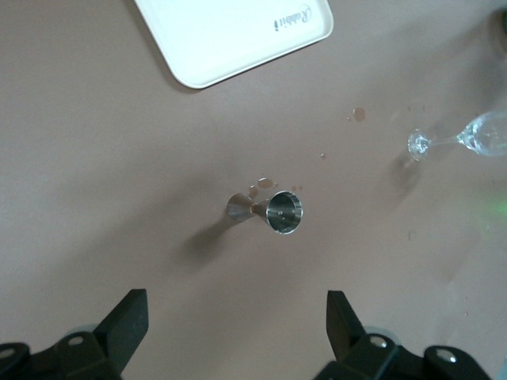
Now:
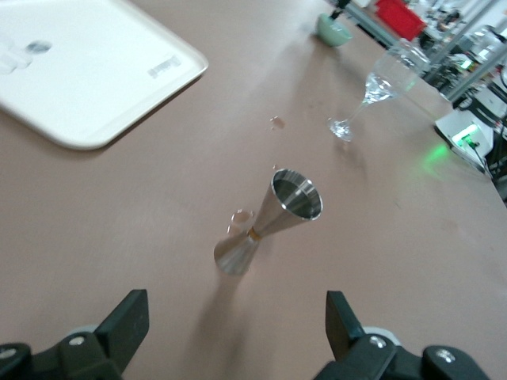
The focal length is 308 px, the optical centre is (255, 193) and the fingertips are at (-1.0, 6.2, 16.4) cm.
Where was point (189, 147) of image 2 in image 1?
[264, 110]
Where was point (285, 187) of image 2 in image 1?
[283, 202]
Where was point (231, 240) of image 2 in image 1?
[244, 199]
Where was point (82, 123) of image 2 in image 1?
[195, 61]
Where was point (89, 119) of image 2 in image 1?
[202, 60]
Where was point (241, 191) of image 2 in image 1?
[279, 163]
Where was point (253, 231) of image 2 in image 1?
[255, 208]
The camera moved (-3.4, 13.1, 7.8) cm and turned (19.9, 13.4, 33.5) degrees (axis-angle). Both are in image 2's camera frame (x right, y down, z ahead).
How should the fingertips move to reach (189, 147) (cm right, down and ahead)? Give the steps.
Same point in image 1: (264, 110)
Lens distortion: small
Without the rotation = (264, 110) rotated by (-19.9, -13.4, -33.5) degrees = (178, 242)
Parallax in y = 242 − 147 = 95 px
Pixels from centre = 242 − 193 = 49 px
Depth = (focal length × move down − pixels from centre × move ahead) ÷ parallax = (308 × 13.1 − 49 × 7.8) ÷ 95 = (4034.8 − 382.2) ÷ 95 = 3652.6 ÷ 95 = 38.4 cm
Right of the camera = (x − centre x) × depth ÷ focal length = (189 − 255) × 38.4 ÷ 308 = -8.2 cm
Down from the camera = (y − centre y) × depth ÷ focal length = (147 − 193) × 38.4 ÷ 308 = -5.7 cm
Offset = (right, down, depth) − fingertips = (-8.2, -5.7, 38.4) − (-1.0, 6.2, 16.4) = (-7.2, -11.9, 22.0) cm
If I closed now, would that point be between the fingertips? no
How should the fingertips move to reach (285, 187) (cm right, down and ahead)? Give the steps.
Same point in image 1: (283, 202)
Lens distortion: small
Without the rotation = (283, 202) rotated by (-19.9, -13.4, -33.5) degrees = (246, 312)
Parallax in y = 312 − 187 = 125 px
Pixels from centre = 312 − 193 = 119 px
Depth = (focal length × move down − pixels from centre × move ahead) ÷ parallax = (308 × 13.1 − 119 × 7.8) ÷ 125 = (4034.8 − 928.2) ÷ 125 = 3106.6 ÷ 125 = 24.9 cm
Right of the camera = (x − centre x) × depth ÷ focal length = (285 − 255) × 24.9 ÷ 308 = 2.4 cm
Down from the camera = (y − centre y) × depth ÷ focal length = (187 − 193) × 24.9 ÷ 308 = -0.5 cm
Offset = (right, down, depth) − fingertips = (2.4, -0.5, 24.9) − (-1.0, 6.2, 16.4) = (3.4, -6.7, 8.5) cm
If I closed now, would that point be between the fingertips? no
